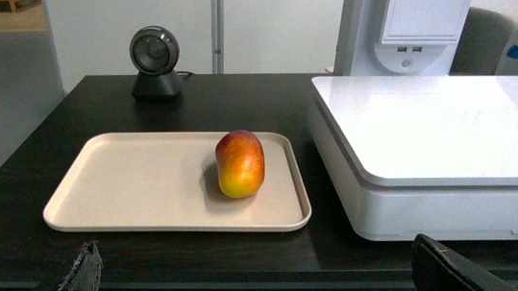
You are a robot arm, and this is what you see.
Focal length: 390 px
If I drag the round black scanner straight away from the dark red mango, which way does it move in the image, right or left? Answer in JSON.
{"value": "left"}

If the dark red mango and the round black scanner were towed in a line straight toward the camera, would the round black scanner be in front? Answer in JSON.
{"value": "no"}

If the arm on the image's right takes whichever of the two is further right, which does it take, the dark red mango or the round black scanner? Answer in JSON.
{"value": "the dark red mango"}

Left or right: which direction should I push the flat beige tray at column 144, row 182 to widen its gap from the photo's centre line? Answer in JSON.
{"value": "left"}

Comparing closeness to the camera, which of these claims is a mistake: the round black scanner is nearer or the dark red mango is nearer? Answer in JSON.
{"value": "the round black scanner is nearer"}

